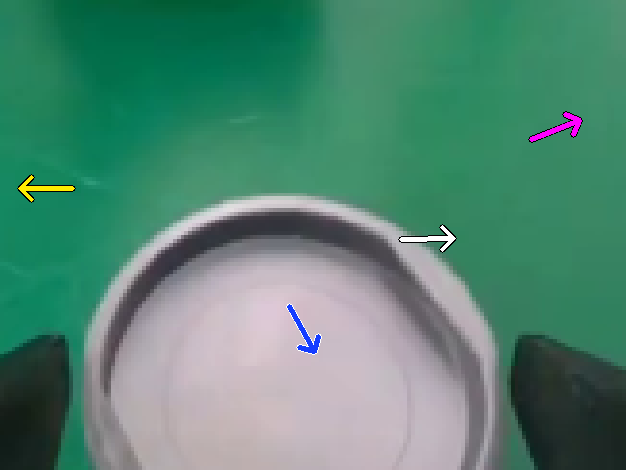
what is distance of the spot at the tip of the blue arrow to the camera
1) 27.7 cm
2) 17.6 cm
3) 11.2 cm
3) 11.2 cm
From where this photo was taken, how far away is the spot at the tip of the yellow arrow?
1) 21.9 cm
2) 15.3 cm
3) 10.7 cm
2) 15.3 cm
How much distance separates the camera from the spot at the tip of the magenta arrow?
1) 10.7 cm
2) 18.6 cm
2) 18.6 cm
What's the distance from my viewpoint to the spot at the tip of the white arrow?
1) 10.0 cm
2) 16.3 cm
2) 16.3 cm
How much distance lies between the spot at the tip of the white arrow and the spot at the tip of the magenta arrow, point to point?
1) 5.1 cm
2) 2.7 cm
1) 5.1 cm
